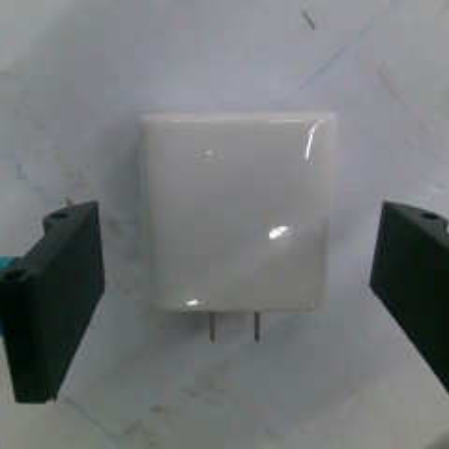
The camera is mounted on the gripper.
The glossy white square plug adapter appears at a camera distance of 9.2 centimetres.
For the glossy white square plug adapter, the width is 4.3 centimetres.
